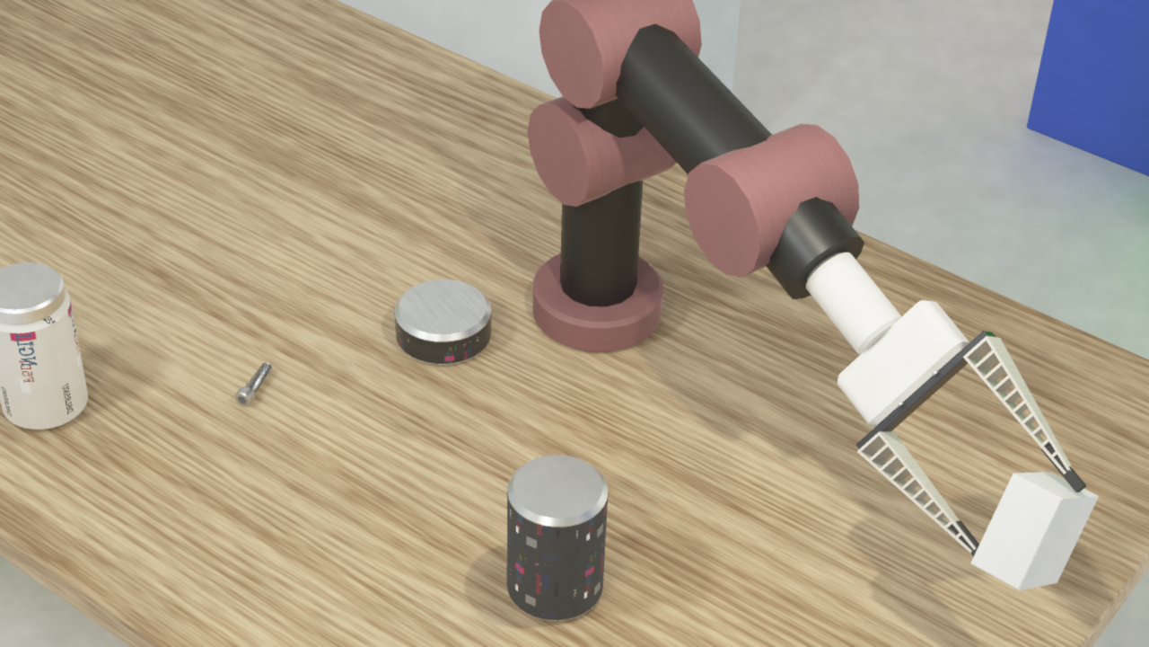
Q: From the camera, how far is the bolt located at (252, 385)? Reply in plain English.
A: The camera is separated from the bolt located at (252, 385) by 1.61 m.
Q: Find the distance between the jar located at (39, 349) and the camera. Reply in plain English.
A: The jar located at (39, 349) sits 1.52 m from the camera.
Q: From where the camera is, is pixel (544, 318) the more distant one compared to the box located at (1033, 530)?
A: Yes.
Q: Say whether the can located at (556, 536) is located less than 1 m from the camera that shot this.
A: No.
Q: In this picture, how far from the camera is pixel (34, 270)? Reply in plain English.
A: In this image, the depth of pixel (34, 270) is roughly 1.53 m.
